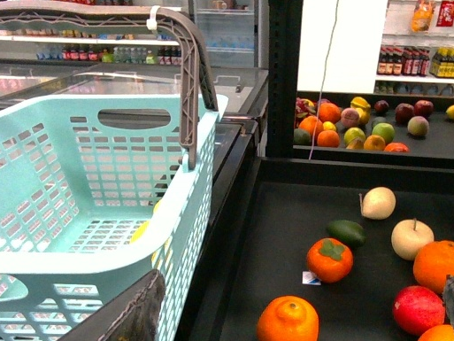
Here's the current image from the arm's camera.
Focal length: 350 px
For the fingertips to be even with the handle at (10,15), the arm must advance 25 cm.
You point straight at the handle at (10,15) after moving 23 cm to the left and 6 cm up.
